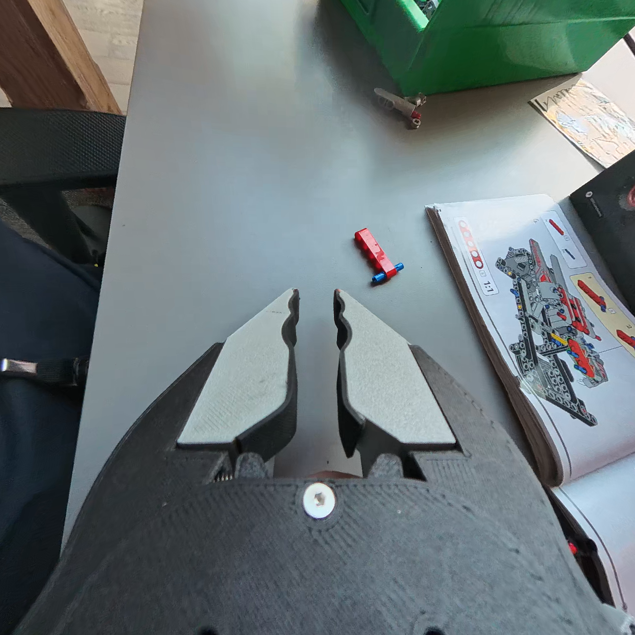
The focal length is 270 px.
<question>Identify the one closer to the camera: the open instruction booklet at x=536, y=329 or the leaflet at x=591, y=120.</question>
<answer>the open instruction booklet</answer>
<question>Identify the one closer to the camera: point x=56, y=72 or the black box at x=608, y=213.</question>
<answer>the black box at x=608, y=213</answer>
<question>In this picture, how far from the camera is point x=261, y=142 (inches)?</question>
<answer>~7.9in</answer>
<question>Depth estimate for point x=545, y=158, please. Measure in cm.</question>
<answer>~25.3cm</answer>
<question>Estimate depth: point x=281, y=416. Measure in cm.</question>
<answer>~7.0cm</answer>
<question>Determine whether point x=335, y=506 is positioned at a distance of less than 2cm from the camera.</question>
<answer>no</answer>
